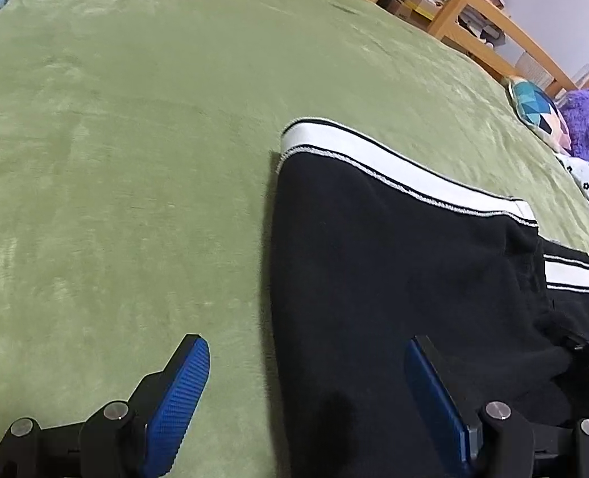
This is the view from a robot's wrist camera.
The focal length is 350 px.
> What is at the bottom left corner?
A blue and black gripper finger
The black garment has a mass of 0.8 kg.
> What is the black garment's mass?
0.8 kg
> Next, the distance between the point at (542, 442) and the bare green blanket at (85, 141). (Unit: inches)
11.8 inches
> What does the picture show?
A black garment with white stripes lies on a green sheet in front of a gripper's two blue-and-black fingers, with a patterned round item and something purple in the background.
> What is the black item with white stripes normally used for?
Wearing as clothing
